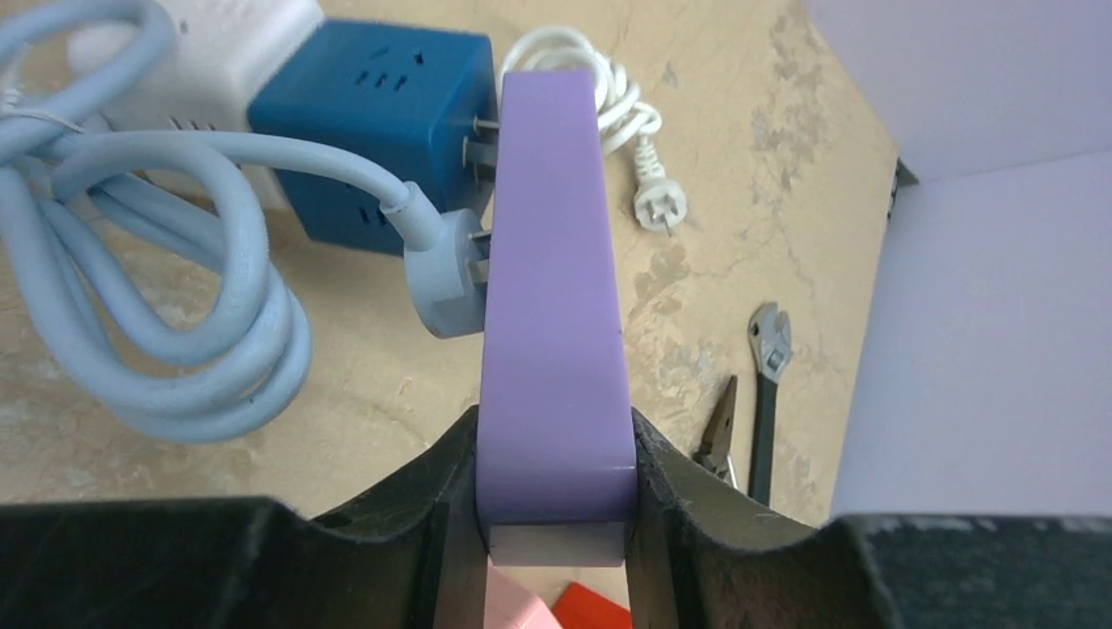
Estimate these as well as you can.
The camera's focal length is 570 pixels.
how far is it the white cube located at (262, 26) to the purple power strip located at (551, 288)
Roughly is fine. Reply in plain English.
They're about 13 cm apart.
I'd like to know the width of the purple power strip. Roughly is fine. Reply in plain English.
Roughly 3 cm.
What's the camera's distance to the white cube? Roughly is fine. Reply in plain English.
That's 17 cm.
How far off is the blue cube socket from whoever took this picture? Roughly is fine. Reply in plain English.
It's 16 cm away.
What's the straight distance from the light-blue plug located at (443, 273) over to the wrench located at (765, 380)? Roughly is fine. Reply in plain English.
roughly 37 cm
